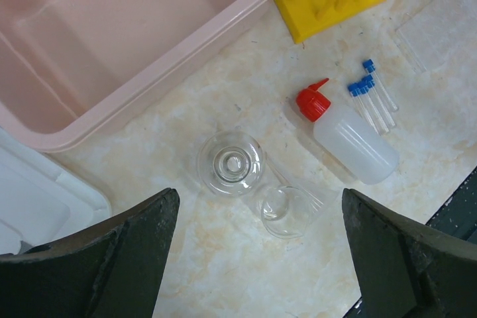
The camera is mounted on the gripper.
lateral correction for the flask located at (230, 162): left
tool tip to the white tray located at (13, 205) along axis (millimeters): 86
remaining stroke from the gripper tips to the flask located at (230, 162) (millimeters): 107
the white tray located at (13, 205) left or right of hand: left
